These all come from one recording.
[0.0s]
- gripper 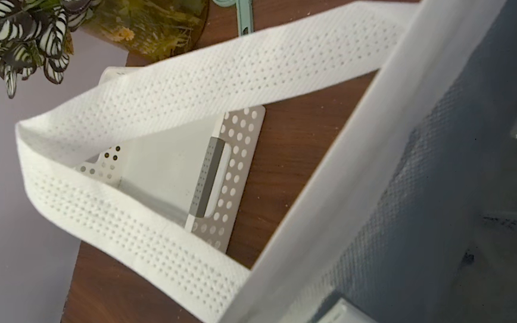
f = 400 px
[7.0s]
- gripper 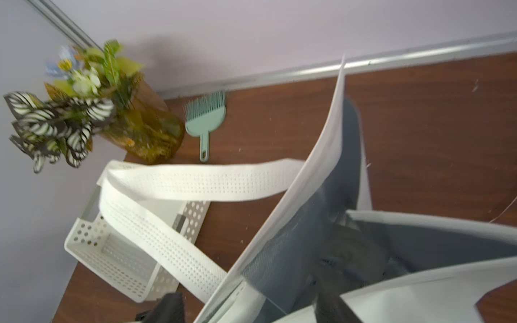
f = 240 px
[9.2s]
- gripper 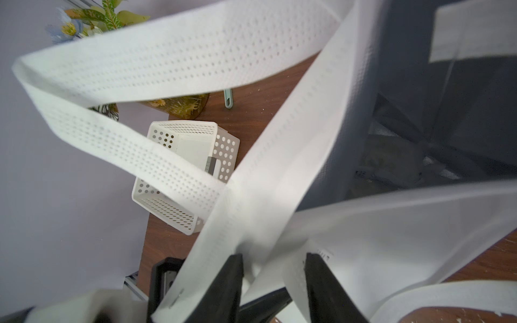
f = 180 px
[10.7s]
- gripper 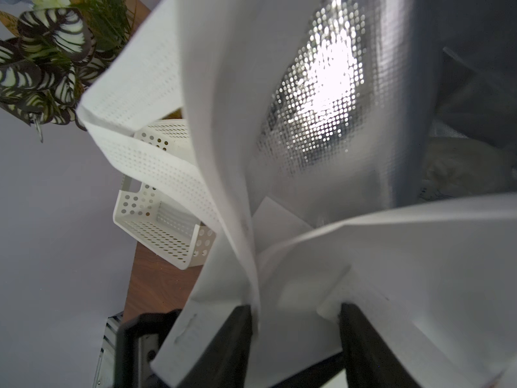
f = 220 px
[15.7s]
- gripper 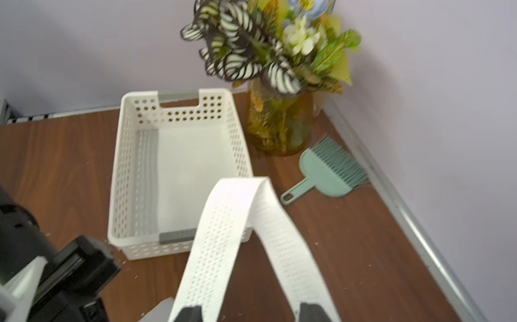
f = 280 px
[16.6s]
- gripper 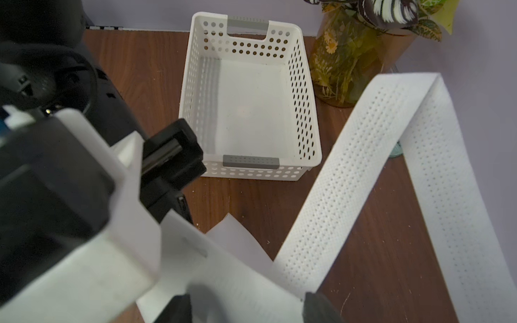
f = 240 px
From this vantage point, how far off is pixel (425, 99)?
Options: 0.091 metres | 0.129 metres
0.129 metres
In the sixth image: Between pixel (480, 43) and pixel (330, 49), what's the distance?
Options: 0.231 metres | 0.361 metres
0.231 metres
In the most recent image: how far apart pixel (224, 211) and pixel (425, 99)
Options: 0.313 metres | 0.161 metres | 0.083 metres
0.313 metres
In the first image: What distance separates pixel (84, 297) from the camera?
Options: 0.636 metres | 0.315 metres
0.636 metres
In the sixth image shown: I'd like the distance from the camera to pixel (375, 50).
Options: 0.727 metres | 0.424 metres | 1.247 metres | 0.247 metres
0.424 metres
